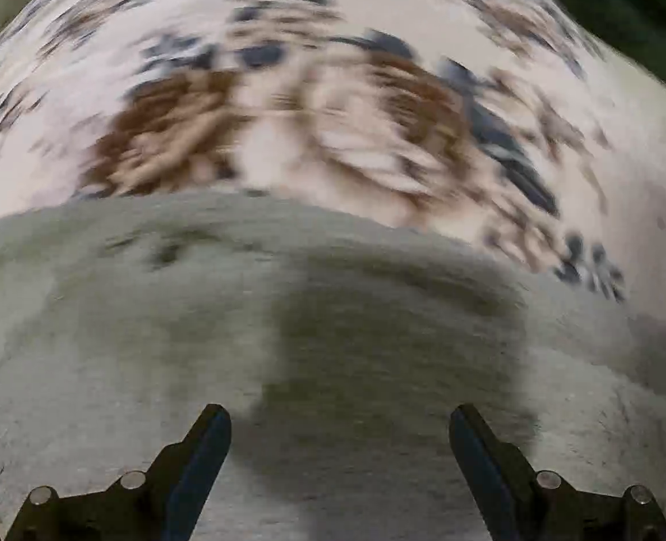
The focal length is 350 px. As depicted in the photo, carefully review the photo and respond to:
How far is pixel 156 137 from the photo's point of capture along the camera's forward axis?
0.804 feet

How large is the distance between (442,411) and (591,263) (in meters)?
0.170

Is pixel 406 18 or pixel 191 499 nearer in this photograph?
pixel 191 499

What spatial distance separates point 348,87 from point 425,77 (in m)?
0.072

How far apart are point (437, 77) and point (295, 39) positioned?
13.6cm

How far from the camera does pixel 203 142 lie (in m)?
0.241

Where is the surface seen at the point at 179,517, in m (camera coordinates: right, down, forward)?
(-0.037, 0.057, 0.062)

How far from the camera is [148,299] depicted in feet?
0.547

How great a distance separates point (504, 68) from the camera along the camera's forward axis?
0.919ft

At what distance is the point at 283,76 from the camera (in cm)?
26.4

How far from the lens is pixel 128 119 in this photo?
0.832ft

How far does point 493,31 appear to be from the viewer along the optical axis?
0.300 m

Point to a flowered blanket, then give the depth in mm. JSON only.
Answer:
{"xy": [347, 27], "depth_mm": 291}

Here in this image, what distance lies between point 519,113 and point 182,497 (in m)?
0.340

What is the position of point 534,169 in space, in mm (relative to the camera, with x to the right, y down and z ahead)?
(157, -84, 238)

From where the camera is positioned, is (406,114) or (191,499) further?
(406,114)

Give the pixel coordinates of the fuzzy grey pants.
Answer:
[244,360]

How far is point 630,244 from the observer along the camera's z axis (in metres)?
0.215

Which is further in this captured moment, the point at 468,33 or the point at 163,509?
the point at 468,33
